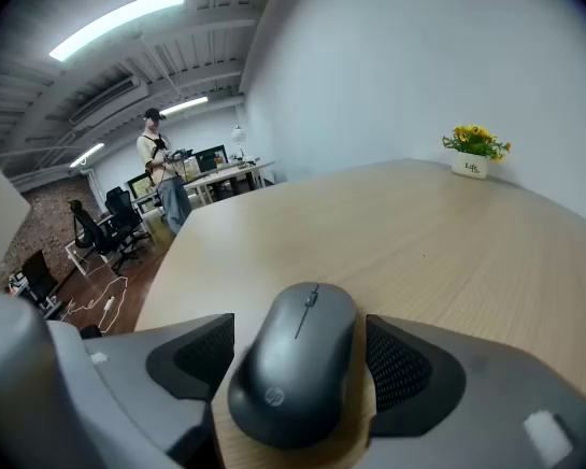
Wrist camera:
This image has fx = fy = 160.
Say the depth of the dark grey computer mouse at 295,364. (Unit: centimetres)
6.1
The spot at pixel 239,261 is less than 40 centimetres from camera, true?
Yep.
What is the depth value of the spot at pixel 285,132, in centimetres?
209.8
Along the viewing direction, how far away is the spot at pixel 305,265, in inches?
6.8
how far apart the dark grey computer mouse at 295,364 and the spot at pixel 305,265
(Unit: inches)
4.5
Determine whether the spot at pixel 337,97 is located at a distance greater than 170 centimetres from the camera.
Nope.
